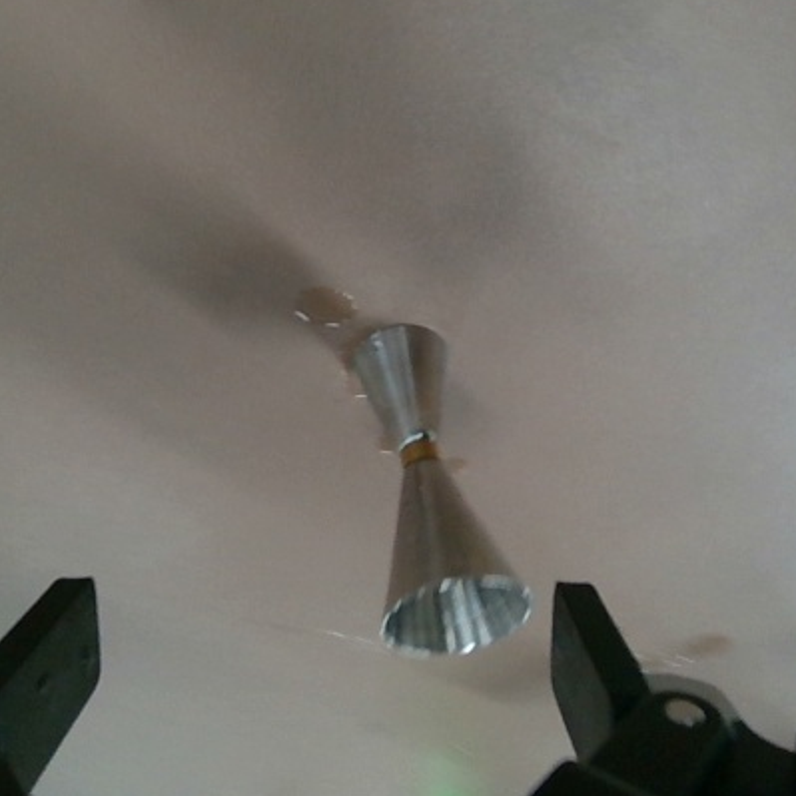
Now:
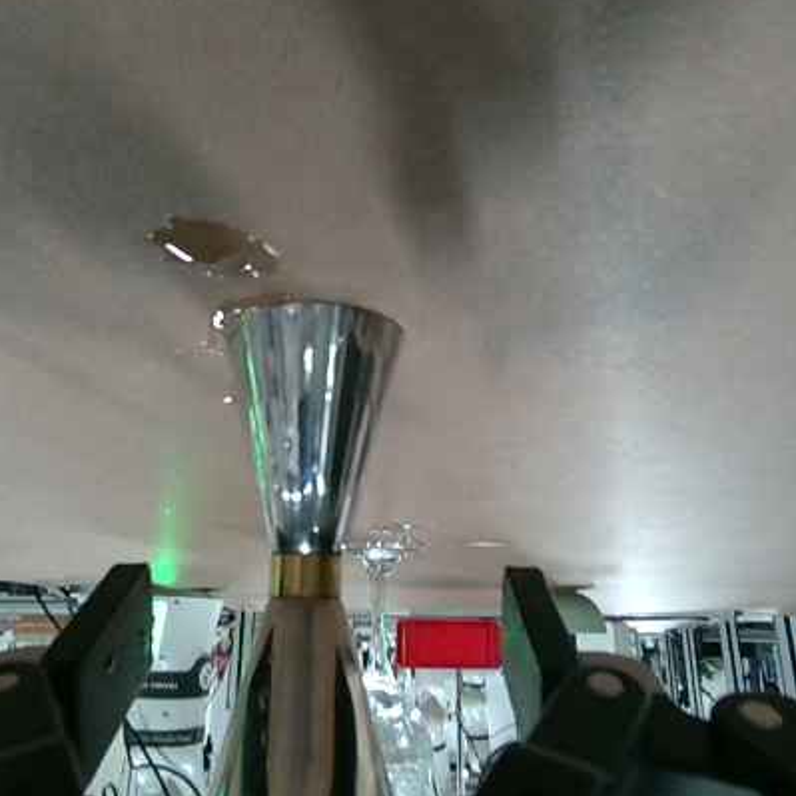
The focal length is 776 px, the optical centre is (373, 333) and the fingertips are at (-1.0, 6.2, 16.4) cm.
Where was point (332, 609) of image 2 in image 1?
[437, 474]
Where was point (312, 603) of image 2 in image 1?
[418, 464]
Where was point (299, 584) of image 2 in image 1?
[409, 457]
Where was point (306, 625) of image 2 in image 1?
[423, 480]
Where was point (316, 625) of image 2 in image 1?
[424, 481]
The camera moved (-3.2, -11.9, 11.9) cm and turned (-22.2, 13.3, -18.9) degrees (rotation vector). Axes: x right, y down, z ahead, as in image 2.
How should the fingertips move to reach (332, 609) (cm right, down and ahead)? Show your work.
Same point in image 1: (437, 474)
Lens distortion: small
Without the rotation = (437, 474) rotated by (22.2, -13.3, 18.9) degrees = (257, 156)
Shift in y = 156 − 609 = -453 px
Pixels from centre = 156 − 333 = -177 px
Depth = (focal length × move down − pixels from centre × move ahead) / shift = (776 × (-11.9) − (-177) × 11.9) / (-453) = (-9234.4 − (-2106.3)) / (-453) = -7128.1 / (-453) = 15.7 cm
Right of the camera = (x − centre x) × depth / focal length = (332 − 373) × 15.7 / 776 = -0.8 cm
Down from the camera = (y − centre y) × depth / focal length = (609 − 333) × 15.7 / 776 = 5.6 cm
Offset = (right, down, depth) − fingertips = (-0.8, 5.6, 15.7) − (-1.0, 6.2, 16.4) = (0.2, -0.6, -0.7) cm
Would closing now pinch that exact spot? yes
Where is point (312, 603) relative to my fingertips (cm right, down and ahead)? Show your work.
Same point in image 1: (418, 464)
Lens distortion: small
Without the rotation = (418, 464) rotated by (22.2, -13.3, 18.9) degrees = (242, 140)
Shift in y = 140 − 603 = -463 px
Pixels from centre = 140 − 333 = -193 px
Depth = (focal length × move down − pixels from centre × move ahead) / shift = (776 × (-11.9) − (-193) × 11.9) / (-463) = (-9234.4 − (-2296.7)) / (-463) = -6937.7 / (-463) = 15.0 cm
Right of the camera = (x − centre x) × depth / focal length = (312 − 373) × 15.0 / 776 = -1.2 cm
Down from the camera = (y − centre y) × depth / focal length = (603 − 333) × 15.0 / 776 = 5.2 cm
Offset = (right, down, depth) − fingertips = (-1.2, 5.2, 15.0) − (-1.0, 6.2, 16.4) = (-0.2, -1.0, -1.4) cm
Would closing now pinch that exact spot? maybe
